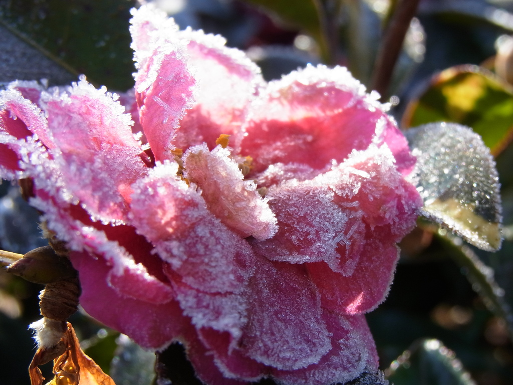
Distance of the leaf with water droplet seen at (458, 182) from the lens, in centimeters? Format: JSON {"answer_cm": 13.9}
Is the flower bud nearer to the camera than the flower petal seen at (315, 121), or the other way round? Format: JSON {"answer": "flower bud"}
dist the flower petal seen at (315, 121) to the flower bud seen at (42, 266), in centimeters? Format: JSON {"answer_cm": 5.9}
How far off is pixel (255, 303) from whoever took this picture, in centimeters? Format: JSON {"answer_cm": 12.1}
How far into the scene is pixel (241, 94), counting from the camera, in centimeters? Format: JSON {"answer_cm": 14.1}
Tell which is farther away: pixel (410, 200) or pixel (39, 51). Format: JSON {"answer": "pixel (39, 51)"}
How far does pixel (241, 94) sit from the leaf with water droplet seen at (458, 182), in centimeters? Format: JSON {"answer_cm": 4.4}
